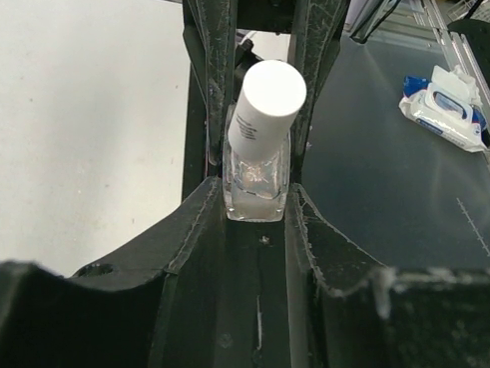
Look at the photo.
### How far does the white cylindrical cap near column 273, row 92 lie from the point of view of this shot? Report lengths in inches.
The camera sees the white cylindrical cap near column 273, row 92 at a depth of 4 inches.

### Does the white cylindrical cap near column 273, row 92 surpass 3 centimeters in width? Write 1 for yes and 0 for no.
0

